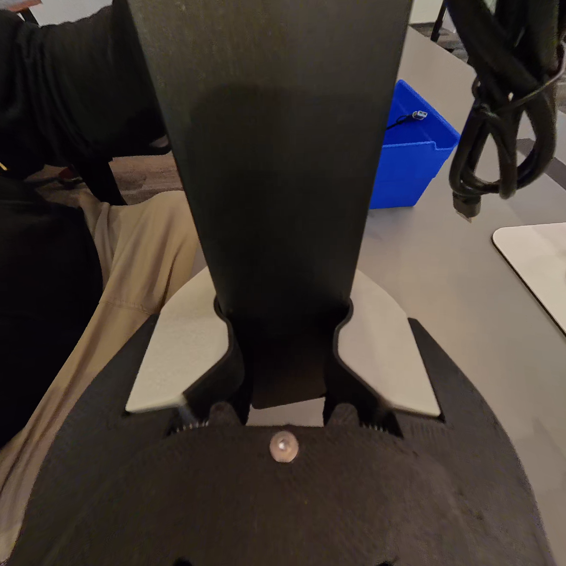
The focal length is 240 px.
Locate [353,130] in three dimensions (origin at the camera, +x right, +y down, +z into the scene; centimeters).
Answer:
(1.6, -3.5, 5.4)

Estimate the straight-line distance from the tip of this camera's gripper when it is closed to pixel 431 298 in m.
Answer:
0.220

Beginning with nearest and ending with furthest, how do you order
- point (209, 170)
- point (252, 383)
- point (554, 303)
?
point (209, 170)
point (252, 383)
point (554, 303)

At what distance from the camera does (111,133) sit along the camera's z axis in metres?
0.277

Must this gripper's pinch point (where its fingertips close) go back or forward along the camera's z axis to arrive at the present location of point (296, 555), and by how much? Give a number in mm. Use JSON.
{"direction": "back", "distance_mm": 107}

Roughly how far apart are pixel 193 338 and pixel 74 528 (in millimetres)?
45

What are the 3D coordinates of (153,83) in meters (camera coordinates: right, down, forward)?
(-0.025, -0.039, 0.046)

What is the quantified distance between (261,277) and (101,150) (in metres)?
0.351

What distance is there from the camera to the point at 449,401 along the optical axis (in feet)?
0.204

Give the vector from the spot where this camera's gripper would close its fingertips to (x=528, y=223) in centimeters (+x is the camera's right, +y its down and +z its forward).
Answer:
(35.1, -7.5, 19.6)

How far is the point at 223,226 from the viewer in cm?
6.7

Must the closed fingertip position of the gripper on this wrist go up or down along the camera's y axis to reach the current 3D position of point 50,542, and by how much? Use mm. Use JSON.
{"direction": "down", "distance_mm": 54}

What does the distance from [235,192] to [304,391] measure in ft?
0.317

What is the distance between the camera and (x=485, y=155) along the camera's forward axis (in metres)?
0.442

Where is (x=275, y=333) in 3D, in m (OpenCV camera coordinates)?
(-0.003, 0.020, 0.093)

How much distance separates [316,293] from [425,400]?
4.3 centimetres

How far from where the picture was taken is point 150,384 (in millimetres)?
65

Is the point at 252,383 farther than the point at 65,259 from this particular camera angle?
No

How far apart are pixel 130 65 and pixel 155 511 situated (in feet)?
1.080

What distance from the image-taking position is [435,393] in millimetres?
64

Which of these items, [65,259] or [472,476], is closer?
[472,476]

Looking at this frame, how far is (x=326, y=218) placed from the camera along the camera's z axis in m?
0.068

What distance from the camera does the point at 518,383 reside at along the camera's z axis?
0.222 m

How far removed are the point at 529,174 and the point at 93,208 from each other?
49.3 cm

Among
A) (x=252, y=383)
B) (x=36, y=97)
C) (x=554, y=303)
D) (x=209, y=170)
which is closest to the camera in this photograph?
(x=209, y=170)

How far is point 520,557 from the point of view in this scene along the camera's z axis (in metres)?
0.039

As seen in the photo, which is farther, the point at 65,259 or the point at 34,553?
the point at 65,259
